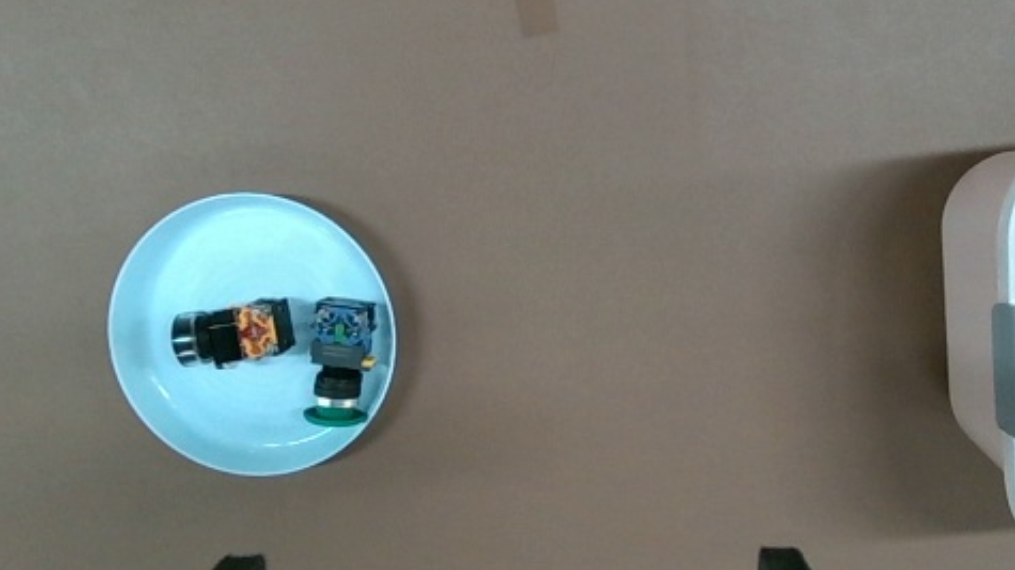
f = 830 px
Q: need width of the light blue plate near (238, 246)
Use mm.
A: about 182 millimeters
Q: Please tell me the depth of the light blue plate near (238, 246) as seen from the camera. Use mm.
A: about 535 millimeters
